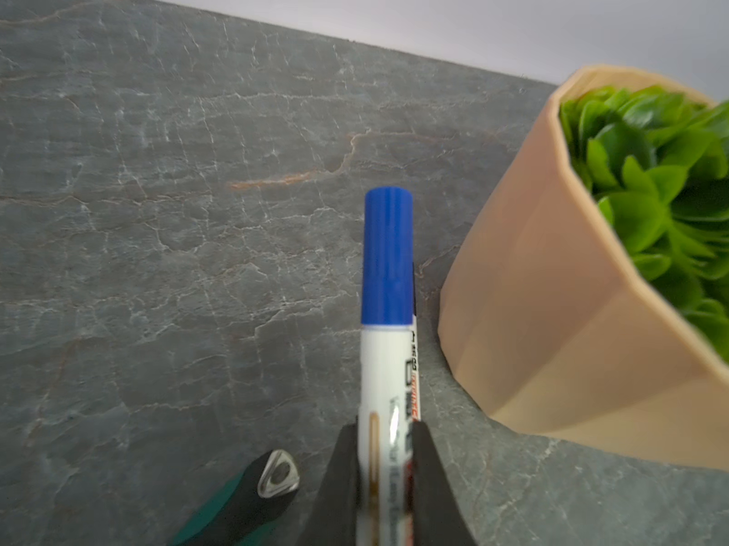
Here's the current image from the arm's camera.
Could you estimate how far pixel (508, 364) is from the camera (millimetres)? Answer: 114
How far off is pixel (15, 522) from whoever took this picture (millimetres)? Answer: 119
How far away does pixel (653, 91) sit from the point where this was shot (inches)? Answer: 4.4
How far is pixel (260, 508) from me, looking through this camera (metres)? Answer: 0.119
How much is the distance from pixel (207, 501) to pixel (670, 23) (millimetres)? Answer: 610
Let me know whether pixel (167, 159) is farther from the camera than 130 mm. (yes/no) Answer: Yes.
